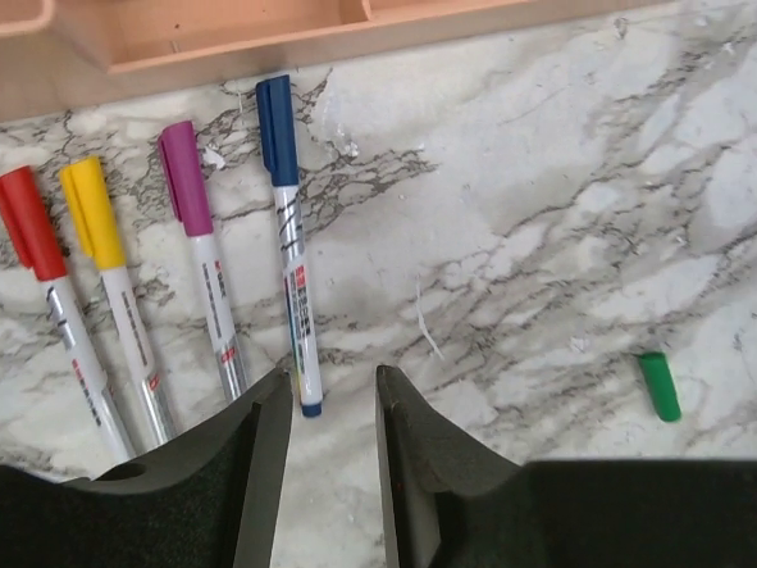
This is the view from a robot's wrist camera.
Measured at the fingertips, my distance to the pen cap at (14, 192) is 132 millimeters.
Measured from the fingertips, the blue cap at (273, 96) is 109 millimeters away.
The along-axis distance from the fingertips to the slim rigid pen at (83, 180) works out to 71 millimeters.
